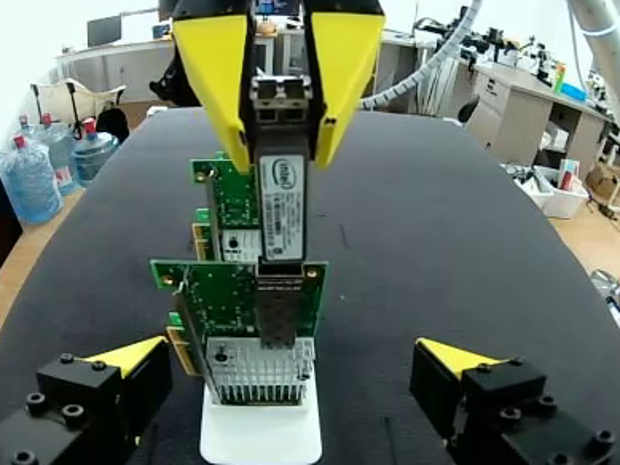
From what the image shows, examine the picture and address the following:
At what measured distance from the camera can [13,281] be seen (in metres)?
1.07

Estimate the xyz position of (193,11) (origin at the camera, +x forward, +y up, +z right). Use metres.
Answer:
(0.107, 0.088, -0.045)

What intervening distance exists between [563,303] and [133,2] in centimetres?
342.6

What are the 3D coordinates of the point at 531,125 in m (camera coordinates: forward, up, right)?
(1.679, 0.648, 1.391)

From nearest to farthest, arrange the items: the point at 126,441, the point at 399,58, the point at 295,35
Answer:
the point at 126,441
the point at 295,35
the point at 399,58

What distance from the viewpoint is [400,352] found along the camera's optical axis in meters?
0.26

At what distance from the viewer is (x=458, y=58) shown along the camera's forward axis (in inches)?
77.54

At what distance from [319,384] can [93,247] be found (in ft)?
0.91

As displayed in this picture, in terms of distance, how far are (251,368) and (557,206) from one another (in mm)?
2292

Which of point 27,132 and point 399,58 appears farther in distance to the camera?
point 399,58

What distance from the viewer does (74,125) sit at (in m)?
1.57

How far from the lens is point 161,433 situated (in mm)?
186

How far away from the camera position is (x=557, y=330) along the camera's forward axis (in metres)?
0.28

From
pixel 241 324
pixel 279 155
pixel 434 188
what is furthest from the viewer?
pixel 434 188

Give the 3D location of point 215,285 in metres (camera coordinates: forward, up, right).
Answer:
(0.125, -0.021, -0.036)

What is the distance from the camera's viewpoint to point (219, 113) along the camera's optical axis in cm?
10.1

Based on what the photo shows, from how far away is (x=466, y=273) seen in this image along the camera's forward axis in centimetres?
33.6

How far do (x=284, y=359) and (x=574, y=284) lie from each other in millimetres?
390

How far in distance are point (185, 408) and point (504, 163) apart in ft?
7.17

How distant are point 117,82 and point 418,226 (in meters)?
3.32

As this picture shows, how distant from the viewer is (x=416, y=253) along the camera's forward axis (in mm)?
355

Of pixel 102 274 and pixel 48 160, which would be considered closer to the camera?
pixel 102 274

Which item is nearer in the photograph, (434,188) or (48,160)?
(434,188)
